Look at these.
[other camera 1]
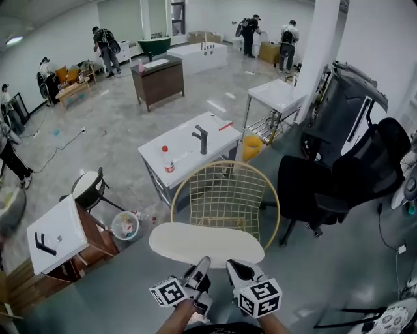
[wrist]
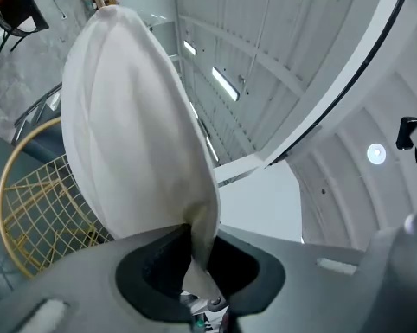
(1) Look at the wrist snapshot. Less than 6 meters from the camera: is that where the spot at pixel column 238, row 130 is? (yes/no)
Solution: Yes
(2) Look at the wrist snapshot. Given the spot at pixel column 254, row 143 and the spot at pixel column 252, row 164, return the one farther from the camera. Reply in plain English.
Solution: The spot at pixel column 254, row 143.
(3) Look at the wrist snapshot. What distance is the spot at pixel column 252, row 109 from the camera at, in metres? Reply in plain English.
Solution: About 2.6 meters from the camera.
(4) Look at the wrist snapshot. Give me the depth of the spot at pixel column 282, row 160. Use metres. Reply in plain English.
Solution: Around 3.6 meters.
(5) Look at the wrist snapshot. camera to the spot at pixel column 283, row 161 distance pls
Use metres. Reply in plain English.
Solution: It's about 3.5 meters away.
